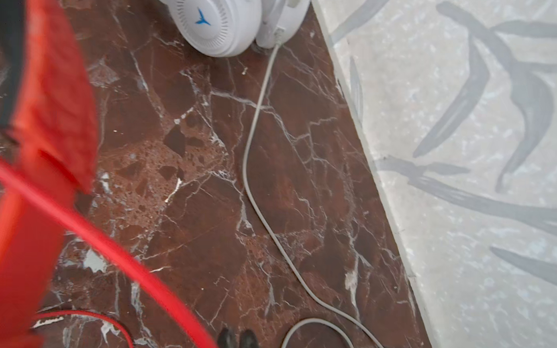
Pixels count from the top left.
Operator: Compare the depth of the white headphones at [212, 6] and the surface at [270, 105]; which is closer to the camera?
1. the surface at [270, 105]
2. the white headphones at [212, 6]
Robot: 2.
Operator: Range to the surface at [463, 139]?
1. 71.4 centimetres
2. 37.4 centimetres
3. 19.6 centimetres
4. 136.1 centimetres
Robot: 2.
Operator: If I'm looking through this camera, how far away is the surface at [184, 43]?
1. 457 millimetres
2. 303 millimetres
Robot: 2.
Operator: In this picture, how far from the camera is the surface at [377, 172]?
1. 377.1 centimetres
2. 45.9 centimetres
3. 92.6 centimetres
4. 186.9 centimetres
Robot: 2.
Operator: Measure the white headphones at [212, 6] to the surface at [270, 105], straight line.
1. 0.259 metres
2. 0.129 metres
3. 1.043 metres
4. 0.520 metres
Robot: 2.
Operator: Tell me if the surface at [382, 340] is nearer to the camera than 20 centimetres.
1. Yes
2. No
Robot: 2.
